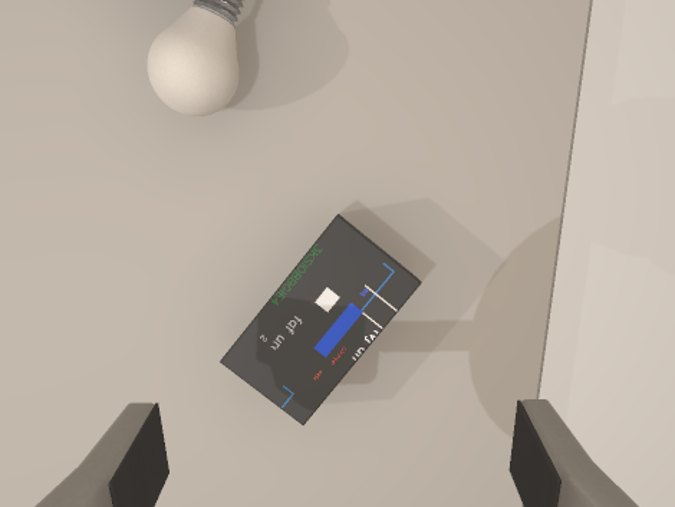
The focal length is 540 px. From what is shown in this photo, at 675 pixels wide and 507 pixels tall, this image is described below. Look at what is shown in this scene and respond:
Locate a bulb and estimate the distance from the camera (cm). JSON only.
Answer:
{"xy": [201, 48], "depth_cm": 19.0}

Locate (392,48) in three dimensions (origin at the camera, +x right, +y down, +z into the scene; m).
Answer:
(0.023, -0.083, 0.220)

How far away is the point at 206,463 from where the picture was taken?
0.772 feet

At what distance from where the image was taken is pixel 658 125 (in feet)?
3.096

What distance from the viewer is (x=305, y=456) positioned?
235 millimetres

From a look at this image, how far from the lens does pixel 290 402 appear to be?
20.9cm

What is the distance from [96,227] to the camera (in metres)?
0.227

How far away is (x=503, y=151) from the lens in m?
0.223

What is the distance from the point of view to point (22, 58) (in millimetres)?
222

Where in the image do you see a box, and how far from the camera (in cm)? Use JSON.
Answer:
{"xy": [320, 321], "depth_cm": 20.6}

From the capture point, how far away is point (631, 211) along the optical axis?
0.957 metres

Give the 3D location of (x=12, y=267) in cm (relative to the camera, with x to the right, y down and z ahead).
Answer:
(-13.7, 0.6, 22.9)
